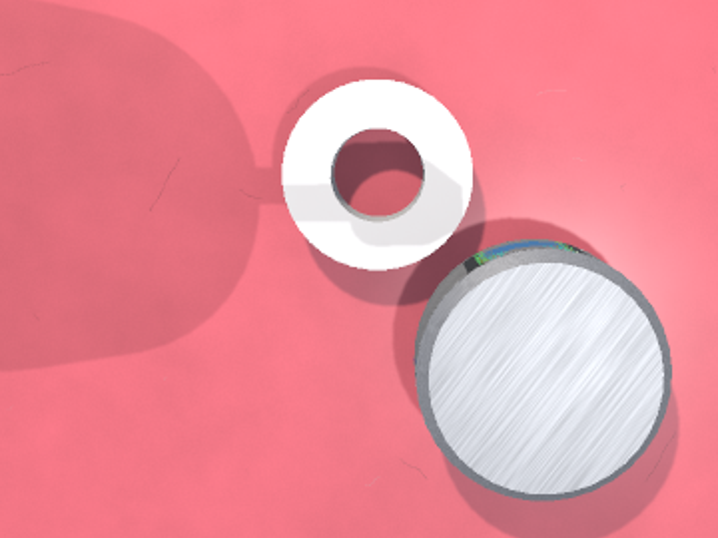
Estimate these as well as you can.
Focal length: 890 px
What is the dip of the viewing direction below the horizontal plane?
roughly 81°

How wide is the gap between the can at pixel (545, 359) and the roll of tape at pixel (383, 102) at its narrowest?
roughly 0.011 m

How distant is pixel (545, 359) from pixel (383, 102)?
roughly 0.100 m

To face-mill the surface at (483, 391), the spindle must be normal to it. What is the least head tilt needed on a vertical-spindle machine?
roughly 0°

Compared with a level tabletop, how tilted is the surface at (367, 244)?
roughly 0°

